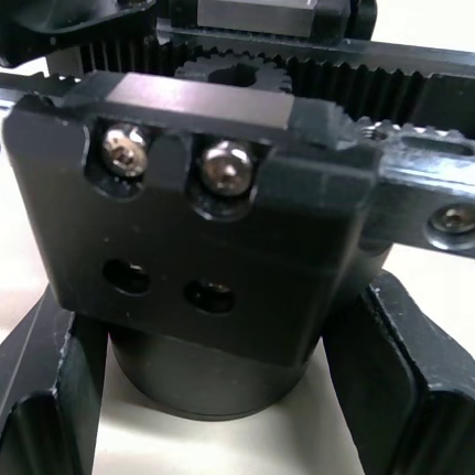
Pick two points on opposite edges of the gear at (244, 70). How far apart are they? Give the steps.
Real size ≈ 1.4 cm
Opposite edges: (185, 62), (287, 76)
Size in the image = √((287 − 185)² + (76 − 62)²) = 103 px
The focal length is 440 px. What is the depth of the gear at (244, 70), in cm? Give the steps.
Depth = focal length × real size / size in the image = 440 × 1.4 / 103 = 6.0 cm
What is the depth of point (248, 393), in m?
0.075
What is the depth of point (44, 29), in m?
0.061
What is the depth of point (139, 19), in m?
0.064
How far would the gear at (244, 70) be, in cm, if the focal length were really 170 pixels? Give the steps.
Depth = focal length × real size / size in the image = 170 × 1.4 / 103 = 2.3 cm
